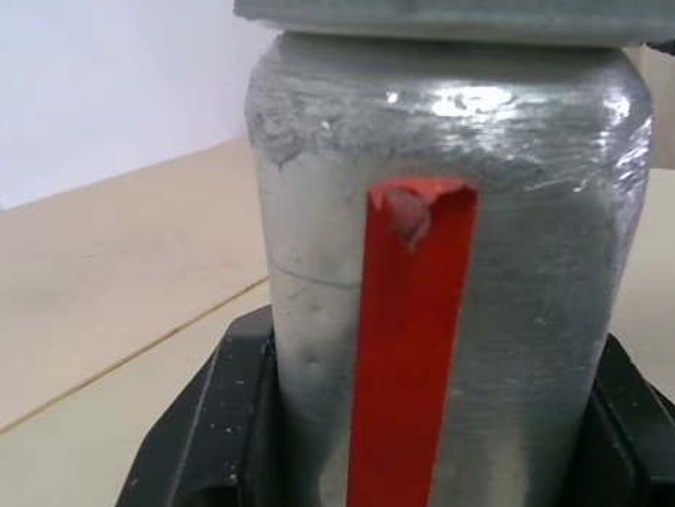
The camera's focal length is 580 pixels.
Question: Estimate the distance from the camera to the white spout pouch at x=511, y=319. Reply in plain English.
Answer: I can't find the white spout pouch in this picture.

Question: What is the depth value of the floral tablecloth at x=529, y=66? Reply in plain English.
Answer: I don't see any floral tablecloth in this image.

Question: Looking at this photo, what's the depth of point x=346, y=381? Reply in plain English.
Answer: Point x=346, y=381 lies at roughly 2.5 inches from the camera.

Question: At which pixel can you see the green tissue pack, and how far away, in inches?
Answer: I don't see any green tissue pack in this image.

